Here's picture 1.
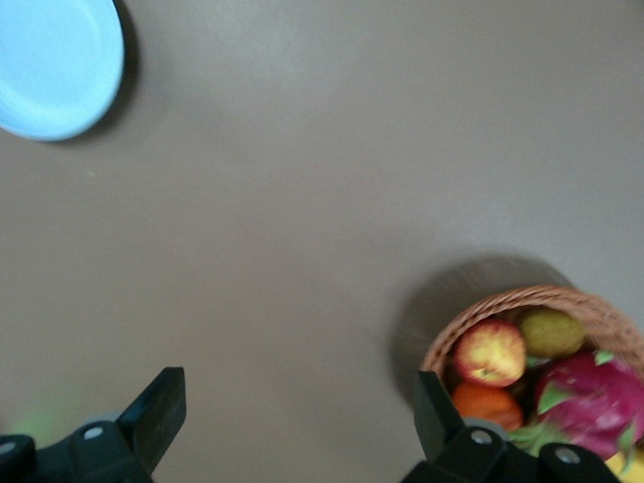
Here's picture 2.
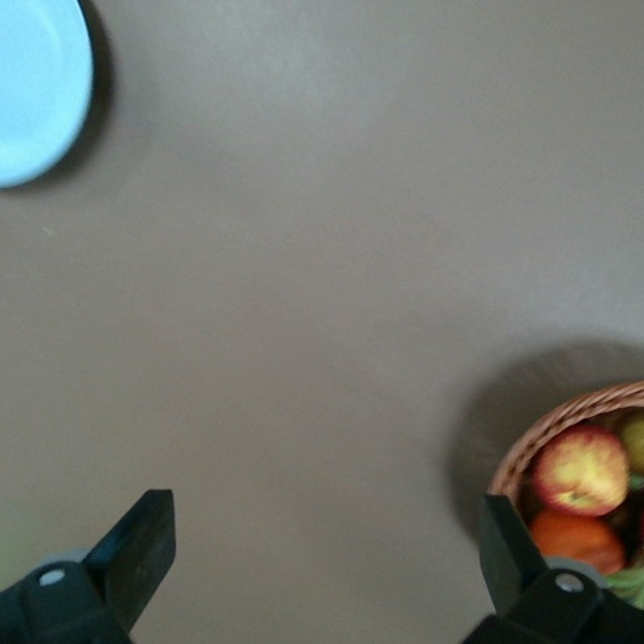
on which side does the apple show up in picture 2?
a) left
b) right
b)
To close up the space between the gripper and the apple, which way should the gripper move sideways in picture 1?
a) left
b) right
b)
